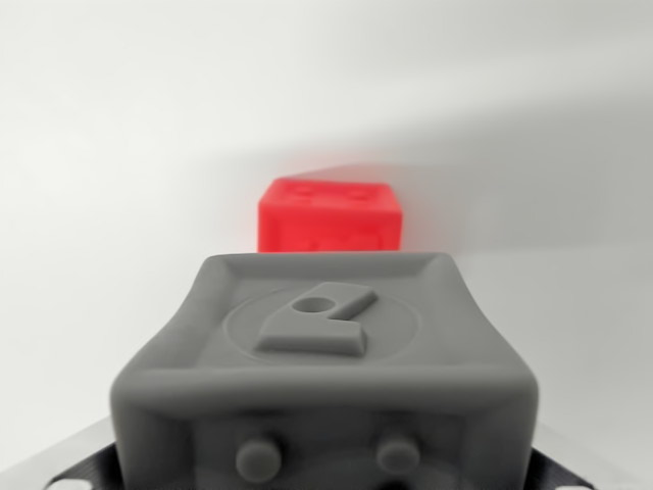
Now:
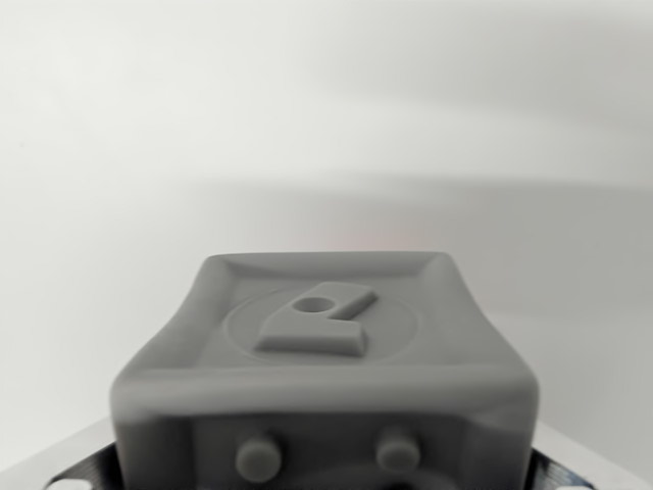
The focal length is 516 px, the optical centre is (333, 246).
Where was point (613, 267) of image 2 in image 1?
[570, 67]
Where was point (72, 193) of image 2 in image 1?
[42, 153]
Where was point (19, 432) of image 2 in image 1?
[67, 396]
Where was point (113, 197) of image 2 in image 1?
[78, 146]
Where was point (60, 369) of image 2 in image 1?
[84, 325]
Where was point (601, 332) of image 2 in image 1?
[580, 138]
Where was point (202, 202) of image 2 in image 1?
[157, 126]
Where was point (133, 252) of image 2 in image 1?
[111, 194]
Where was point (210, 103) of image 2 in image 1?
[133, 27]
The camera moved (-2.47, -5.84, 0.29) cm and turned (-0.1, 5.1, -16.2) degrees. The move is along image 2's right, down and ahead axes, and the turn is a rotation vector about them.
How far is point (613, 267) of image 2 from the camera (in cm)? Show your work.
Same point in image 1: (570, 67)
Lens distortion: small
Without the rotation = (570, 67) rotated by (0.1, -5.1, 16.2) degrees = (555, 137)
Disparity in y = 137 - 267 = -130 px
Pixels from centre = 137 - 246 = -109 px
Depth = (focal length * move down - pixels from centre * move ahead) / disparity = (516 * (-5.84) - (-109) * 0.29) / (-130) = (-3013.44 - (-31.61)) / (-130) = -2981.83 / (-130) = 22.9 cm
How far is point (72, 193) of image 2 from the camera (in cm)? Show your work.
Same point in image 1: (42, 153)
Lens distortion: small
Without the rotation = (42, 153) rotated by (0.1, -5.1, 16.2) degrees = (19, 59)
Disparity in y = 59 - 193 = -134 px
Pixels from centre = 59 - 246 = -187 px
Depth = (focal length * move down - pixels from centre * move ahead) / disparity = (516 * (-5.84) - (-187) * 0.29) / (-134) = (-3013.44 - (-54.23)) / (-134) = -2959.21 / (-134) = 22.1 cm
